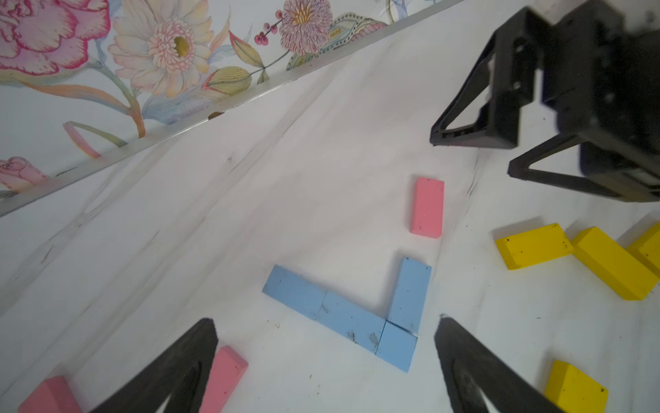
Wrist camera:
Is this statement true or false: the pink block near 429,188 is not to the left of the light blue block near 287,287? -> True.
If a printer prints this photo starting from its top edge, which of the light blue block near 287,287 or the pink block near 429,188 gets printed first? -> The pink block.
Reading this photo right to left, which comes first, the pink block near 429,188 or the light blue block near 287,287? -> The pink block.
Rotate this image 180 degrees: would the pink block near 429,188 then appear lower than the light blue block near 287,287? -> Yes.
